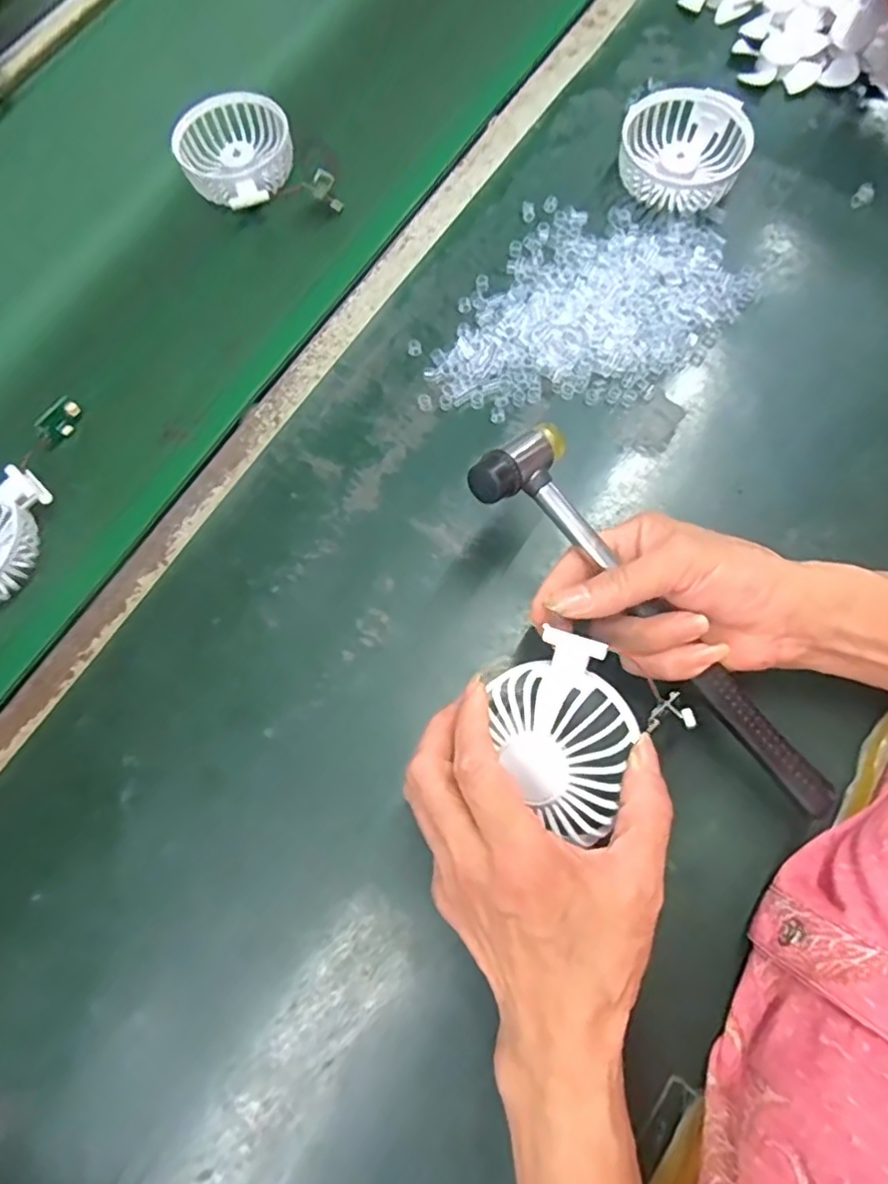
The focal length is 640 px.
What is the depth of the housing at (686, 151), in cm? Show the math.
Edge pixels: (618, 150), (752, 150)
Real size: about 9.7 cm
Size in pixels = 752 - 618 = 134 px
Depth = focal length * real size / size in pixels = 640 * 9.7 / 134 = 46.3 cm
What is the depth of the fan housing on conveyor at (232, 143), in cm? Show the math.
Edge pixels: (171, 150), (294, 150)
Real size: about 9.6 cm
Size in pixels = 294 - 171 = 123 px
Depth = focal length * real size / size in pixels = 640 * 9.6 / 123 = 50.0 cm
